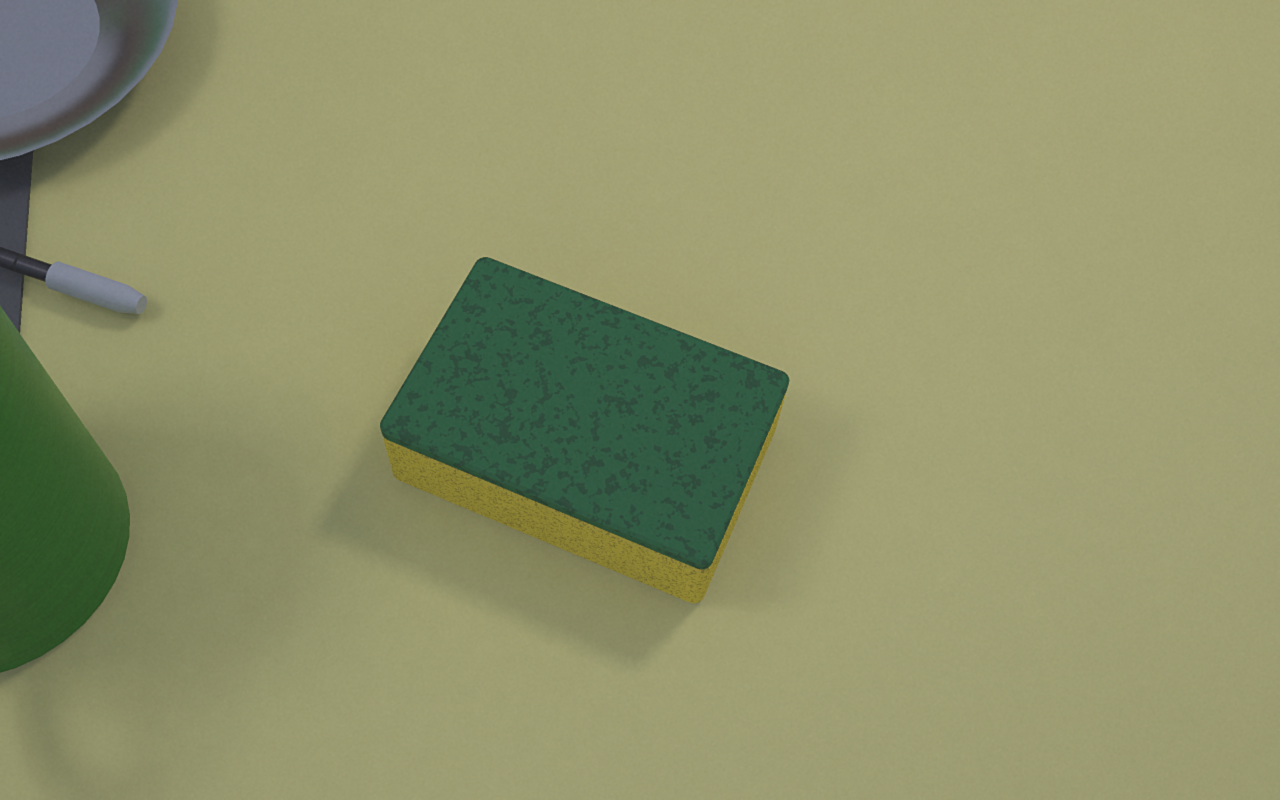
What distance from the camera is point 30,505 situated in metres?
0.34

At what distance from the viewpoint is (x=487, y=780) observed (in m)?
0.38

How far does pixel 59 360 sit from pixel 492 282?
0.485 ft

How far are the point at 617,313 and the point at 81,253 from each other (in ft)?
0.63

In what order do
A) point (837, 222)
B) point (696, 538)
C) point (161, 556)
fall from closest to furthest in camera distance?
point (696, 538), point (161, 556), point (837, 222)

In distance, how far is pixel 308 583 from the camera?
407 mm

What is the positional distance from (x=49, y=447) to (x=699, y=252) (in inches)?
8.79

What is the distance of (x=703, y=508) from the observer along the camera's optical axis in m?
0.39

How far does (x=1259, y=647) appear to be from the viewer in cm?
41.0

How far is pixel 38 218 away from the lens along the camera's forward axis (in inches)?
18.35

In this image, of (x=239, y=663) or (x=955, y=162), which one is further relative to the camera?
(x=955, y=162)

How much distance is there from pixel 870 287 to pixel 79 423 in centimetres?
25.9

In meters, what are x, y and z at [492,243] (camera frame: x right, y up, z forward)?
(-0.052, 0.055, 0.469)

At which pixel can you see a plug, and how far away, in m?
[77, 282], 0.441 m

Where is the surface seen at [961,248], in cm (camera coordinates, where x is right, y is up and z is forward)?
(11.5, 5.4, 47.7)

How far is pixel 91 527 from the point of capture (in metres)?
0.38

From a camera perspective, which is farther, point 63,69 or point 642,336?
point 63,69

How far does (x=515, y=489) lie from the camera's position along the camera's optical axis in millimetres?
389
